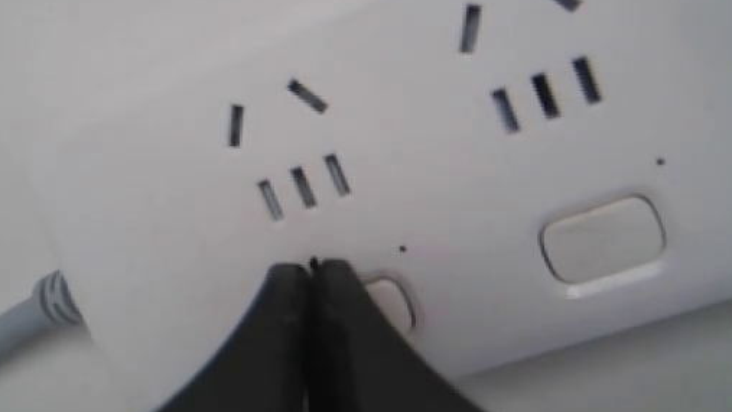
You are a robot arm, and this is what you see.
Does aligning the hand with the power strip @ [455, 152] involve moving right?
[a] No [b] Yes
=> [b] Yes
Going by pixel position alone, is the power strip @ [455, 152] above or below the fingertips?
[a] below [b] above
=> [b] above
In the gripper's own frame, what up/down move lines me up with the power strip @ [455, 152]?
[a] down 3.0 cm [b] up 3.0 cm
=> [b] up 3.0 cm
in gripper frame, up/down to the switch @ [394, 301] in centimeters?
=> up 0.8 cm
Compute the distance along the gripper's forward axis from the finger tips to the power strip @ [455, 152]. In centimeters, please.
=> 1.3 cm
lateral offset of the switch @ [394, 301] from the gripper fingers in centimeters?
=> right 1.3 cm
